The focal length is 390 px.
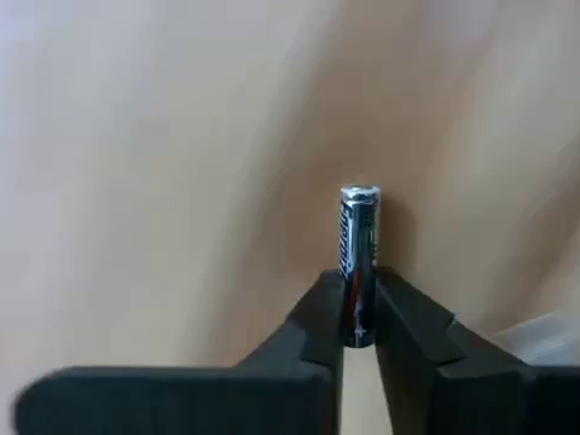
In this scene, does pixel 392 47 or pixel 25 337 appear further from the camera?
pixel 25 337

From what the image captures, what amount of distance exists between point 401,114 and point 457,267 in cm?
4.4

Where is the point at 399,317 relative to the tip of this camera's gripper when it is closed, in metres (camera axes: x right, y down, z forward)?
(0.001, 0.000, -0.033)

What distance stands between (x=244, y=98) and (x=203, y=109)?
0.011m

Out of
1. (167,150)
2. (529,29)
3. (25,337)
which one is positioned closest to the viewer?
(529,29)

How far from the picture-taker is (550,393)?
34 millimetres

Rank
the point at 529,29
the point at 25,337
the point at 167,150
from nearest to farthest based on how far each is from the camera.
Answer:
the point at 529,29
the point at 167,150
the point at 25,337

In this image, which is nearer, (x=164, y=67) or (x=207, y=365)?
(x=164, y=67)

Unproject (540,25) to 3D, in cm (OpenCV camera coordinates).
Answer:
(5.7, -4.4, 8.4)

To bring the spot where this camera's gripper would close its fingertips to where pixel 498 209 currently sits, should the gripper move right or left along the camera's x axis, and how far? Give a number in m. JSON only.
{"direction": "right", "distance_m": 0.033}

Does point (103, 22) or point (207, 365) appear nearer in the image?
point (103, 22)

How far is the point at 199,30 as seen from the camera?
9.9 cm

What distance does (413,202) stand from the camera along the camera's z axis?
0.100 meters

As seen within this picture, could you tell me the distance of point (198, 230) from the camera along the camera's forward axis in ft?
0.370

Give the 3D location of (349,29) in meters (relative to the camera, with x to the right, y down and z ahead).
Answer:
(0.014, -0.045, 0.092)

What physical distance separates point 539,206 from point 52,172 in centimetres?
13.2

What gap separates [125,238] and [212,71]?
0.054 m

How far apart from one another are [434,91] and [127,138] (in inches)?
3.19

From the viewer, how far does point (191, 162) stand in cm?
10.8

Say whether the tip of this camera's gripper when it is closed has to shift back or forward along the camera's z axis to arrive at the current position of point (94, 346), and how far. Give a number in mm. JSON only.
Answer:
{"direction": "forward", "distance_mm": 22}

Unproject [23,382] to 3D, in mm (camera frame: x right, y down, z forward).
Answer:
(-89, 56, 139)

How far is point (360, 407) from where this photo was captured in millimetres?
118

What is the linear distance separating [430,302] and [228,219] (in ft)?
0.190

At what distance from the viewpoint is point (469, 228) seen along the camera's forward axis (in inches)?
3.89

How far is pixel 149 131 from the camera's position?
0.108 meters

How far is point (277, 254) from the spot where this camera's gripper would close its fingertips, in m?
0.026

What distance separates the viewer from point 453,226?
0.099 meters
